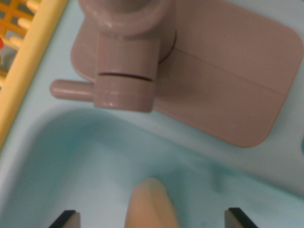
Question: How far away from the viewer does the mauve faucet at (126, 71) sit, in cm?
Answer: About 7.8 cm.

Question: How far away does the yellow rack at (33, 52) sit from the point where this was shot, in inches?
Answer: About 4.9 in.

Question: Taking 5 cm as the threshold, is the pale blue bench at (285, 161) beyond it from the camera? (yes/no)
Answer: Yes.

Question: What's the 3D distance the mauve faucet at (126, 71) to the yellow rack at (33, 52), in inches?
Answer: About 2.6 in.

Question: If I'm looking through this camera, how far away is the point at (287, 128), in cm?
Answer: About 12.1 cm.

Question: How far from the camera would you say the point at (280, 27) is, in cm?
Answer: About 11.0 cm.

